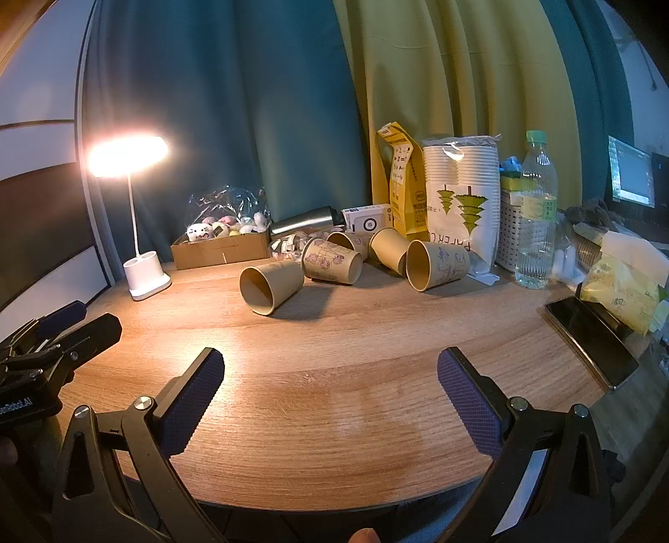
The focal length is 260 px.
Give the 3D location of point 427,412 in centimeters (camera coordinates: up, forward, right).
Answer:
(-11.9, 19.1, 8.3)

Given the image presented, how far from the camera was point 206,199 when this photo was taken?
1.940 ft

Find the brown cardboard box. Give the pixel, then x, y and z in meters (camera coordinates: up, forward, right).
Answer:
(222,251), at (0.057, 0.569, -0.258)

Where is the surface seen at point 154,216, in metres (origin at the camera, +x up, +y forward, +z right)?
(0.165, 0.587, -0.495)

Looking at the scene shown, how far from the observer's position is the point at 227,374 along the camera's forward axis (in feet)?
0.856

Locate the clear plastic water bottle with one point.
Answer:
(537, 217)

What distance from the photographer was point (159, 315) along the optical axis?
385 mm

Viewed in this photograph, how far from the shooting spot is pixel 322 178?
1.942 ft

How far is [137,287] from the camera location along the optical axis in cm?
45.8

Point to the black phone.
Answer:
[590,341]

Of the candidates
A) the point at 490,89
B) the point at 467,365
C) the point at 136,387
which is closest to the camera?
the point at 467,365

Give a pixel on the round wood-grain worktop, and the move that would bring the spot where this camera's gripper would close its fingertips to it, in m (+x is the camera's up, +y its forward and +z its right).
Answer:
(335, 334), offset (-0.036, 0.182, 0.003)

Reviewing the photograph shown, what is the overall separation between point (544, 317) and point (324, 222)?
47.2cm

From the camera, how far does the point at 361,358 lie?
0.267m

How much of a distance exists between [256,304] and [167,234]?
0.457 m

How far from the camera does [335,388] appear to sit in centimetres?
23.4

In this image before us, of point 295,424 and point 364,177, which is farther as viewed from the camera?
point 364,177

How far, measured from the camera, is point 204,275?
1.759 ft

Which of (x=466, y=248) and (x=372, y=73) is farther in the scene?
(x=372, y=73)

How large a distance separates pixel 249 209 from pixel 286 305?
0.339 metres

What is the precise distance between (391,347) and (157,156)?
1.797 feet
